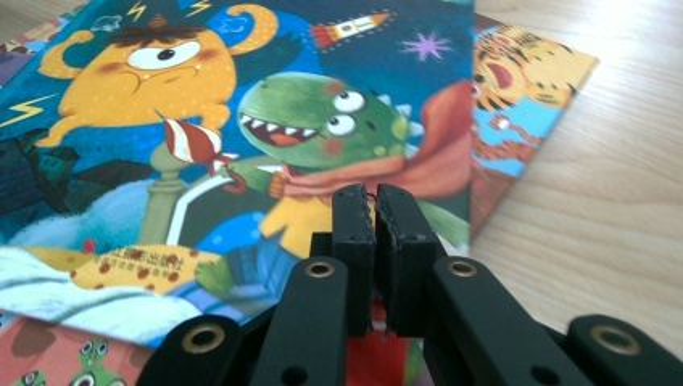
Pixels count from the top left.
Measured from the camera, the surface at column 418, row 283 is seven centimetres away.
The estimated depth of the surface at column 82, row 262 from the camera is twelve centimetres.
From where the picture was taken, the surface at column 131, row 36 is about eighteen centimetres away.
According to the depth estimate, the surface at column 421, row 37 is seventeen centimetres from the camera.
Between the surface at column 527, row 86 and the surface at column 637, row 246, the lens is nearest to the surface at column 637, row 246.
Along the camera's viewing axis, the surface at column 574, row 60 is seventeen centimetres out.
